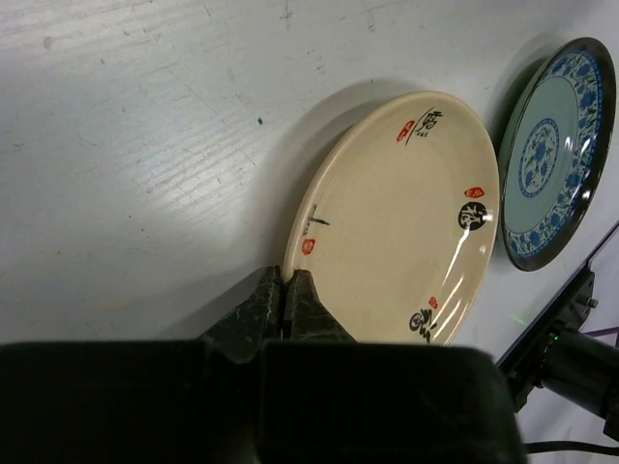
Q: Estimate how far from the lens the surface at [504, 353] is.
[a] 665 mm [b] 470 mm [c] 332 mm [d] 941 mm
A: c
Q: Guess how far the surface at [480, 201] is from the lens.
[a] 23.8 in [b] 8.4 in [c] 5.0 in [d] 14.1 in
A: b
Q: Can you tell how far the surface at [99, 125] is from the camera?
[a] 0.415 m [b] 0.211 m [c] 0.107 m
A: c
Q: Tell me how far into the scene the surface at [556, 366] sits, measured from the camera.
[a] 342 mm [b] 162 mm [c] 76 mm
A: a
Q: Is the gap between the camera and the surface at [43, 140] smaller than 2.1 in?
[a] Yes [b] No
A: b
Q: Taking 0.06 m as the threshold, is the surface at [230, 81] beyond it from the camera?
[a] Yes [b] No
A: a
